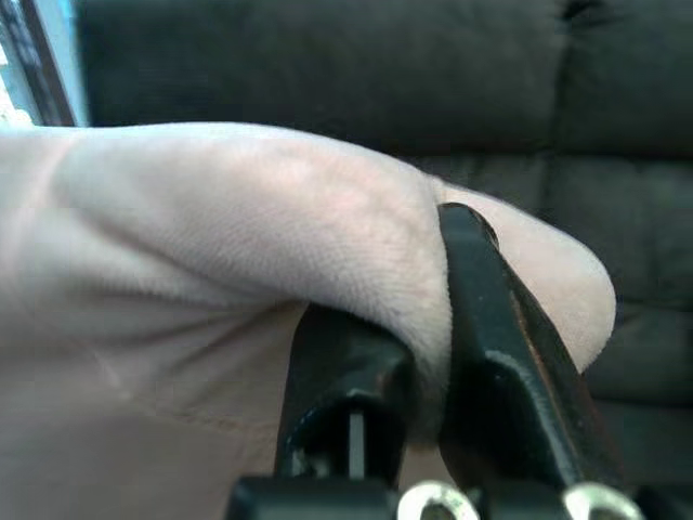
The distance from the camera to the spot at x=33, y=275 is 8.7 cm.
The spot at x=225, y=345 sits 8.5 cm from the camera.
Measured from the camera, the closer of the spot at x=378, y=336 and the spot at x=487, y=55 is the spot at x=378, y=336.
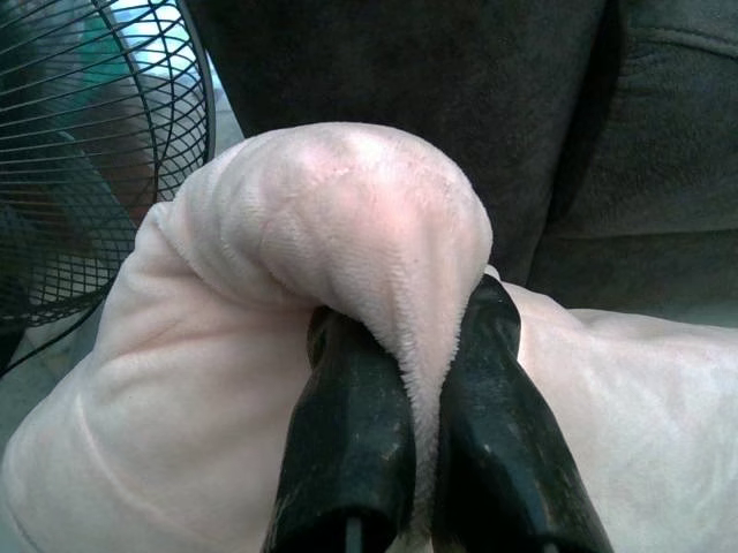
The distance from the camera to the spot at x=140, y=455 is 12.1 cm.
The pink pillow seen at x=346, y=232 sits 6.3 cm from the camera.
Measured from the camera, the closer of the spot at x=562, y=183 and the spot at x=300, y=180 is the spot at x=300, y=180.
